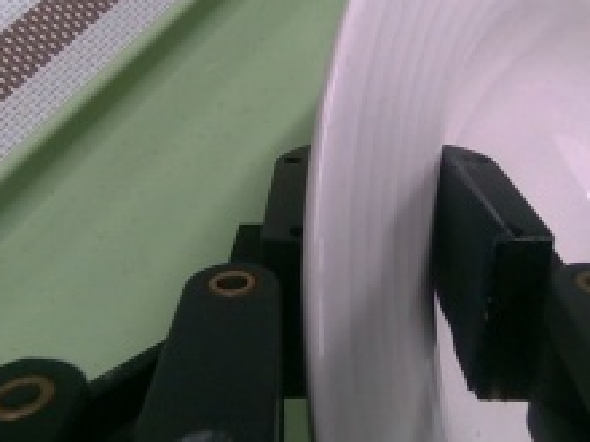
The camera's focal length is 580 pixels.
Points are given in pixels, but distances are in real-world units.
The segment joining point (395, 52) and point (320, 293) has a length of 1.5 inches.
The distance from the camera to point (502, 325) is 3.0 inches.
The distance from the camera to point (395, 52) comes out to 3.3 inches.
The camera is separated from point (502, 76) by 5.3 inches.
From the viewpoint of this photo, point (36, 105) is 5.2 inches away.
